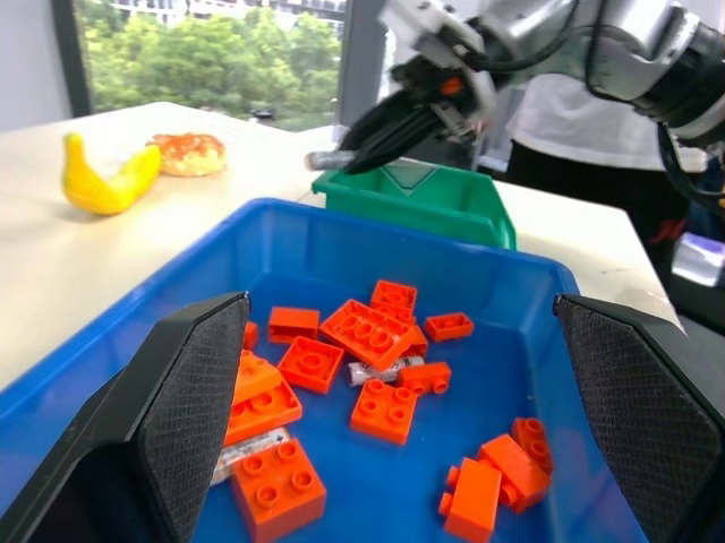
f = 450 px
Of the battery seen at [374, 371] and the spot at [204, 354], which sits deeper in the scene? It's the battery seen at [374, 371].
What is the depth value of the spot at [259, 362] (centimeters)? The camera is 23 centimeters from the spot at [259, 362].
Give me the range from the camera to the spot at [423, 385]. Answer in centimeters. It's about 25 centimeters away.
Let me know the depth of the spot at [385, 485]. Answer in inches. The depth is 8 inches.
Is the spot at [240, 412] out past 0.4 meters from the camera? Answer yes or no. No
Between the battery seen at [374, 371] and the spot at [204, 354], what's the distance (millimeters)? They're about 187 millimeters apart.
